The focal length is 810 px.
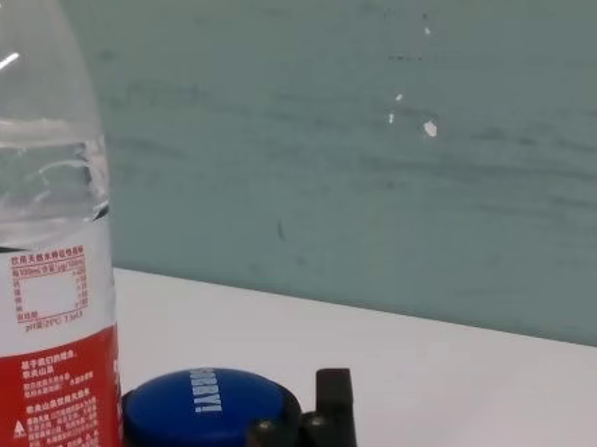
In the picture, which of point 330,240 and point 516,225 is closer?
point 516,225

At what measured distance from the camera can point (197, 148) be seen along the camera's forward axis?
1.925 ft

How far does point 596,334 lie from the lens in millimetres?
484

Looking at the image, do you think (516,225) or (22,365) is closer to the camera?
(22,365)

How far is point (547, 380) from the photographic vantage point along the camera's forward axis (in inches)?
17.21

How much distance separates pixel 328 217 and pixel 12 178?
339mm

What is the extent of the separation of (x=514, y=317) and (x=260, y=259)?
0.182 m

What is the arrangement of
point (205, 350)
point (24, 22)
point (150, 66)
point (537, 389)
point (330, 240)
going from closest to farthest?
1. point (24, 22)
2. point (537, 389)
3. point (205, 350)
4. point (330, 240)
5. point (150, 66)

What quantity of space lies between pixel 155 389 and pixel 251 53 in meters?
0.286

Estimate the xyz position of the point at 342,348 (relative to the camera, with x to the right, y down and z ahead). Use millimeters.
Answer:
(27, 74, 482)

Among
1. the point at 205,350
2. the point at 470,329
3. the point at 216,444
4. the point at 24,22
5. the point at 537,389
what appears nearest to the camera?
the point at 24,22

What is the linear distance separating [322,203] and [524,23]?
170 mm

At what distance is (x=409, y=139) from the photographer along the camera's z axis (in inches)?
20.16

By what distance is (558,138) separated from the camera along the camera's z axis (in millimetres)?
471

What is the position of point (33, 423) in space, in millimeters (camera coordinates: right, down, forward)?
(-77, 58, 237)

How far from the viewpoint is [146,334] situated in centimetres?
50.7

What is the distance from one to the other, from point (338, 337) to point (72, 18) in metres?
0.313

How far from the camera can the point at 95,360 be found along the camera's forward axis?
25.0 cm

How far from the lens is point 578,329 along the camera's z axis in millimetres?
488

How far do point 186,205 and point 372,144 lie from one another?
155mm

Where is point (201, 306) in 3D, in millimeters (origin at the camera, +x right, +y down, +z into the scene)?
(-67, 57, 558)

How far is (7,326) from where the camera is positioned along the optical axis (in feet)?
0.753

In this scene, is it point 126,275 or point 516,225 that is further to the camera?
point 126,275
